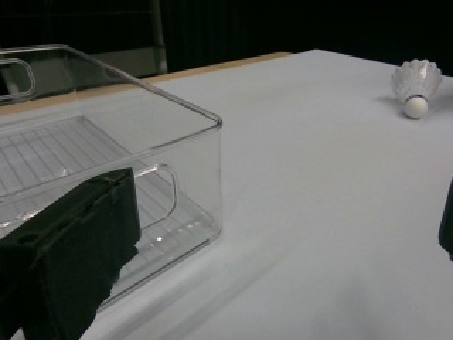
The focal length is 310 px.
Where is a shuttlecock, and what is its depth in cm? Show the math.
Pixel: (415, 84)
Edge pixels: (393, 76), (432, 95)
Apparent span = √((432 - 393)² + (95 - 76)²) = 43 px
True span ≈ 5.7 cm
Depth = focal length · true span / apparent span = 310 · 5.7 / 43 = 41.1 cm
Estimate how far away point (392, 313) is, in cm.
15.9
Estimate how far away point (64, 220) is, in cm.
6.1
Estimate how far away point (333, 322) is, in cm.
15.4
